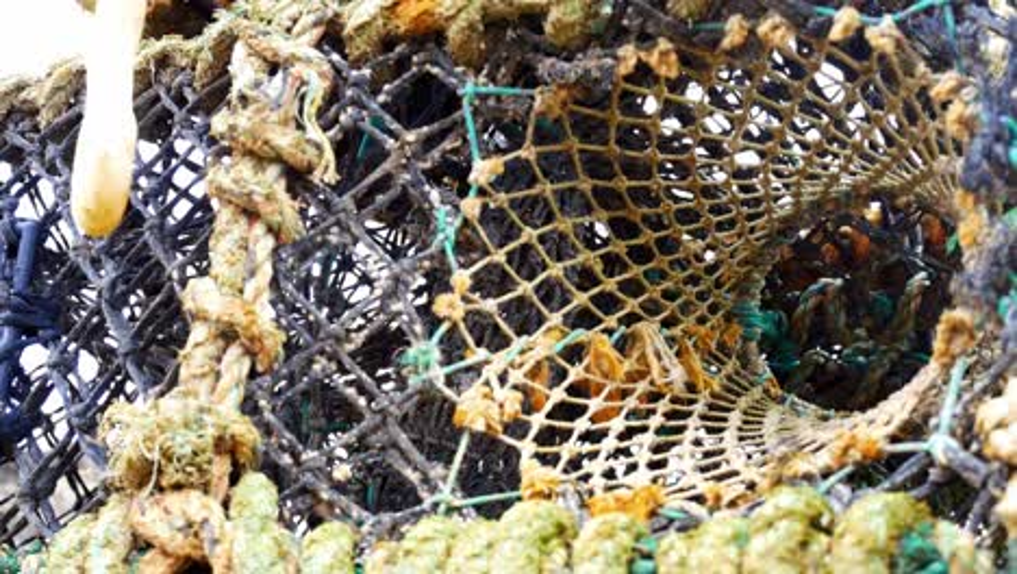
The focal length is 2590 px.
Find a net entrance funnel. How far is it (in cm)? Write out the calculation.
Pixel: (676, 259)
Edge pixels: (503, 438), (894, 42)
Span in pixels = √((894 - 503)² + (438 - 42)²) = 557 px
True span ≈ 27.0 cm
Depth = focal length · true span / span in pixels = 2590 · 27.0 / 557 = 125.5 cm
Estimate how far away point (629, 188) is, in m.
1.274
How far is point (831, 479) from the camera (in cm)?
103.0
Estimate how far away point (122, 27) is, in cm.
115.0
